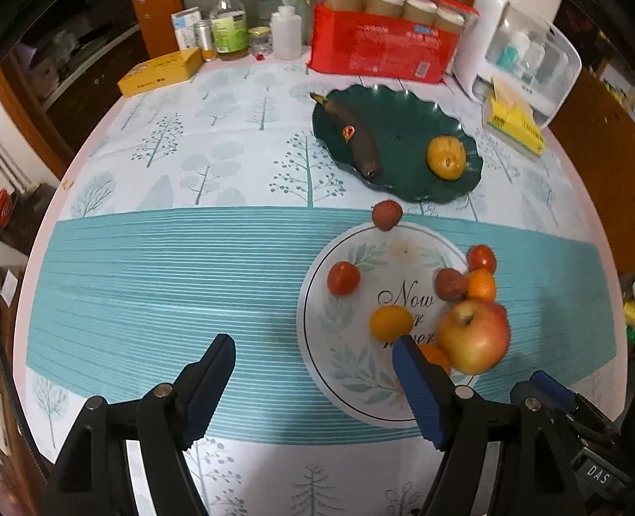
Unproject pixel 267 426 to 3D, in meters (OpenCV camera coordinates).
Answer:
(-0.042, 0.141, 0.183)

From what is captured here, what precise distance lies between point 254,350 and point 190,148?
27.8 centimetres

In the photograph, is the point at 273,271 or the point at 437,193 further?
the point at 437,193

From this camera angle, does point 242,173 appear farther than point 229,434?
Yes

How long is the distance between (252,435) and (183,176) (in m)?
0.298

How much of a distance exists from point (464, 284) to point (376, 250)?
9.5 cm

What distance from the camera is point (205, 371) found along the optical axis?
8.1cm

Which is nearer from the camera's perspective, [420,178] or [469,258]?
[469,258]

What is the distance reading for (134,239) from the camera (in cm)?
24.7

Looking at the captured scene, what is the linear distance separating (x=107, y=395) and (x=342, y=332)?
0.826 ft

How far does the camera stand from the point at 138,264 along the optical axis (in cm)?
23.4

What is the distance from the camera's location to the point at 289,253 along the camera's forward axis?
249mm

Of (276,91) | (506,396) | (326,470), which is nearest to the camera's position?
(326,470)

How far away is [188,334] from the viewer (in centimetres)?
21.0

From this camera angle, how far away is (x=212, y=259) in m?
0.242

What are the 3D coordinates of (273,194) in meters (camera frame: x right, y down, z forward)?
(-0.047, -0.070, 0.277)

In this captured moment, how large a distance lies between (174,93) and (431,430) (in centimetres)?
58.2

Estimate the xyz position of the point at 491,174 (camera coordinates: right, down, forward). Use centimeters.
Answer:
(27.0, -13.3, 32.4)

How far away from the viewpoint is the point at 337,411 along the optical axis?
19.2 cm

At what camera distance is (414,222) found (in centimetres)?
27.3

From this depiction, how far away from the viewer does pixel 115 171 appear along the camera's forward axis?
0.290 m

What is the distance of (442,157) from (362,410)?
0.283m

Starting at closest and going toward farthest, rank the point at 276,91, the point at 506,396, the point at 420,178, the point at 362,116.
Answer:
the point at 506,396
the point at 420,178
the point at 362,116
the point at 276,91
